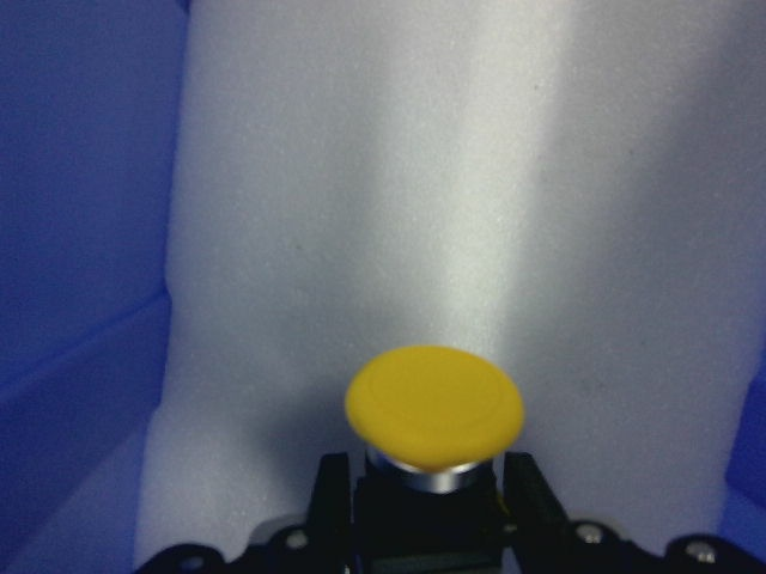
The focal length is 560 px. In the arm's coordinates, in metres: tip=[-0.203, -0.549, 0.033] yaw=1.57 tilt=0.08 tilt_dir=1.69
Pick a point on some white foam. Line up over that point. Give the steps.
White foam: pixel (520, 184)
Where the gripper would land: (426, 487)
Error right in the picture ~ 0.028 m
Error up in the picture ~ 0.085 m
Picture right, in the arm's axes = (cos(yaw), sin(yaw)) = (cos(1.57), sin(1.57)) = (0.001, 1.000)
Picture up, in the arm's axes = (-sin(yaw), cos(yaw)) = (-1.000, 0.001)
Move = error right * picture right + error up * picture up = 0.028 * (0.001, 1.000) + 0.085 * (-1.000, 0.001) = (-0.085, 0.028) m
Target = tip + move = (-0.203, -0.549) + (-0.085, 0.028) = (-0.288, -0.521) m
Distance to move = sqrt((-0.085)**2 + 0.028**2) = 0.089 m
Lined up to begin with (within 0.02 m)? 0.089 >= 0.02, so no
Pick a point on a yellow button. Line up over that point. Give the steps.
Yellow button: pixel (435, 407)
Where the gripper would land: (426, 487)
Error right in the picture ~ -0.001 m
Error up in the picture ~ 0.031 m
Picture right, in the arm's axes = (cos(yaw), sin(yaw)) = (cos(1.57), sin(1.57)) = (0.001, 1.000)
Picture up, in the arm's axes = (-sin(yaw), cos(yaw)) = (-1.000, 0.001)
Move = error right * picture right + error up * picture up = -0.001 * (0.001, 1.000) + 0.031 * (-1.000, 0.001) = (-0.031, -0.001) m
Target = tip + move = (-0.203, -0.549) + (-0.031, -0.001) = (-0.234, -0.550) m
Distance to move = sqrt((-0.031)**2 + (-0.001)**2) = 0.031 m
Lined up to begin with (within 0.02 m)? 0.031 >= 0.02, so no
